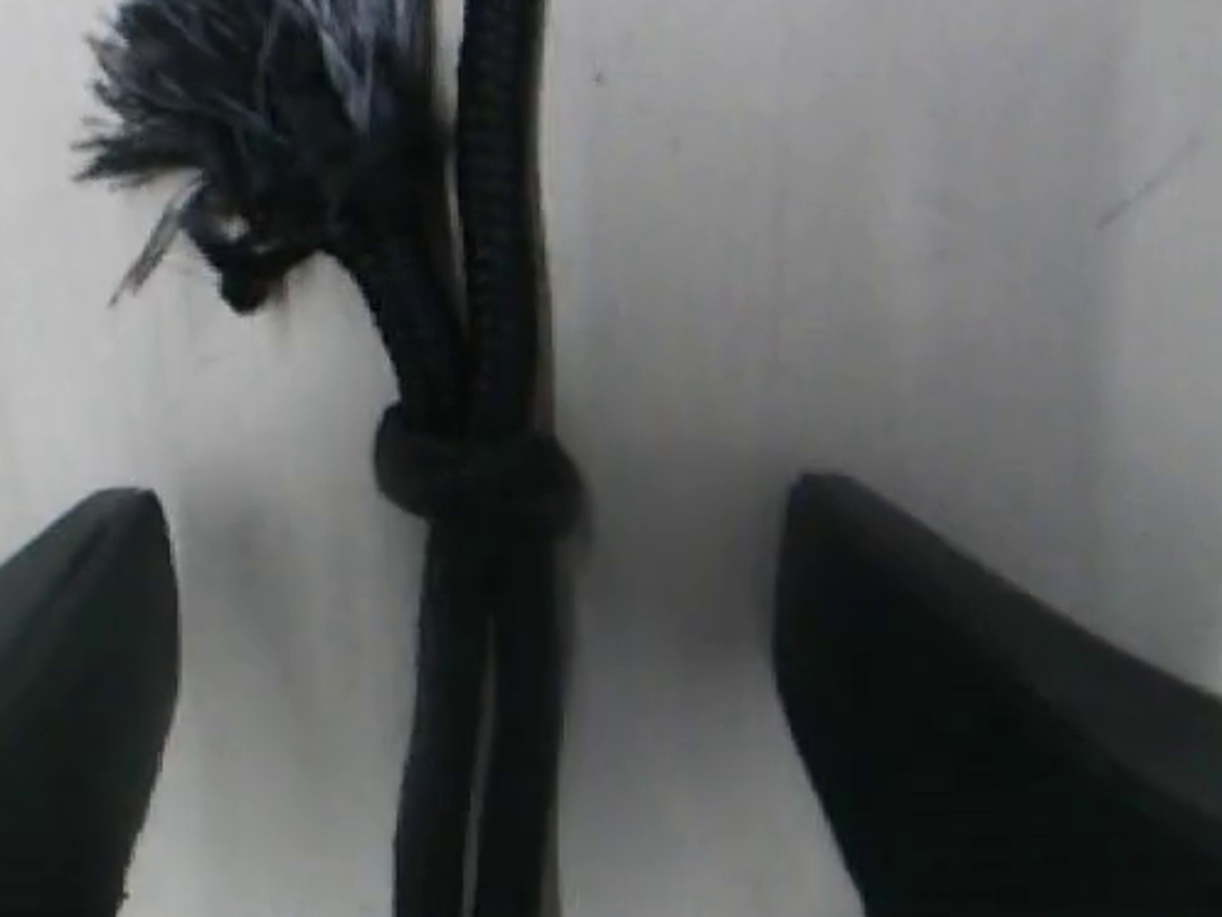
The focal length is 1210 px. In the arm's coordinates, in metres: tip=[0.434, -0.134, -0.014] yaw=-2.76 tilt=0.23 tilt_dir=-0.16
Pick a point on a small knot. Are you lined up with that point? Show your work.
Small knot: pixel (474, 469)
Going straight down, the gripper lands at: (503, 591)
Error right in the picture ≈ -0.003 m
Error up in the picture ≈ 0.014 m
Picture right, in the arm's axes = (cos(yaw), sin(yaw)) = (cos(-2.76), sin(-2.76)) = (-0.928, -0.372)
Picture up, in the arm's axes = (-sin(yaw), cos(yaw)) = (0.372, -0.928)
Move = error right · picture right + error up · picture up = -0.003 · (-0.928, -0.372) + 0.014 · (0.372, -0.928) = (0.008, -0.012) m
Target = tip + move = (0.434, -0.134) + (0.008, -0.012) = (0.442, -0.146) m
Length of the move = √(0.008² + (-0.012)²) = 0.014 m
Lined up (within 0.02 m)? 0.014 < 0.02, so yes
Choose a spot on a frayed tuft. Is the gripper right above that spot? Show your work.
Frayed tuft: pixel (269, 60)
Going straight down, the gripper lands at: (503, 591)
Error right in the picture ≈ -0.022 m
Error up in the picture ≈ 0.054 m
Picture right, in the arm's axes = (cos(yaw), sin(yaw)) = (cos(-2.76), sin(-2.76)) = (-0.928, -0.372)
Picture up, in the arm's axes = (-sin(yaw), cos(yaw)) = (0.372, -0.928)
Move = error right · picture right + error up · picture up = -0.022 · (-0.928, -0.372) + 0.054 · (0.372, -0.928) = (0.041, -0.042) m
Target = tip + move = (0.434, -0.134) + (0.041, -0.042) = (0.475, -0.176) m
Length of the move = √(0.041² + (-0.042)²) = 0.059 m
Lined up (within 0.02 m)? 0.059 ≥ 0.02, so no
